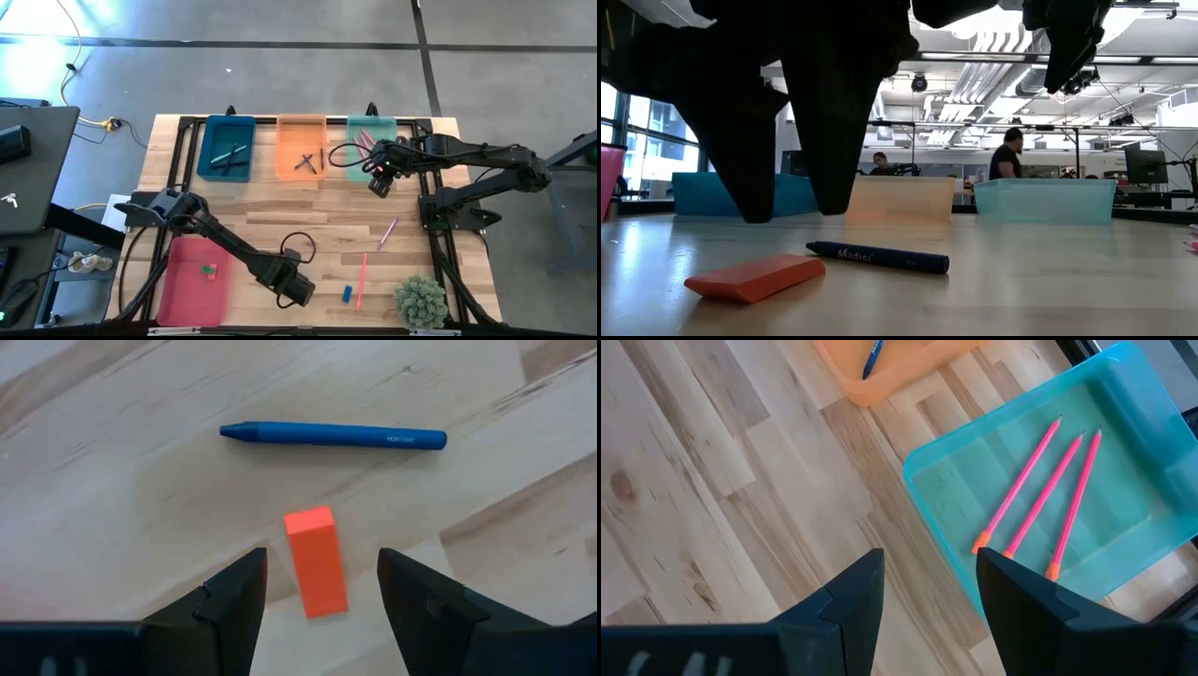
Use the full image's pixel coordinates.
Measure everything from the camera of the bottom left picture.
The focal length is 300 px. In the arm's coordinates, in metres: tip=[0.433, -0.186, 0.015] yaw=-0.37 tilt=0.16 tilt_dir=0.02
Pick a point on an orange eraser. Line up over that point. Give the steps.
Orange eraser: at (316, 563)
Where the gripper would land: (316, 540)
Offset right in the picture ~ 0.000 m
Offset up in the picture ~ -0.011 m
Picture right, in the arm's axes = (cos(yaw), sin(yaw)) = (cos(-0.37), sin(-0.37)) = (0.932, -0.362)
Picture up, in the arm's axes = (-sin(yaw), cos(yaw)) = (0.362, 0.932)
Move = offset right * picture right + offset up * picture up = 0.000 * (0.932, -0.362) + (-0.011) * (0.362, 0.932) = (-0.004, -0.010) m
Target = tip + move = (0.433, -0.186) + (-0.004, -0.010) = (0.429, -0.196) m
Distance to move = sqrt((-0.004)**2 + (-0.010)**2) = 0.011 m
Already lined up (within 0.02 m)? 0.011 < 0.02, so yes
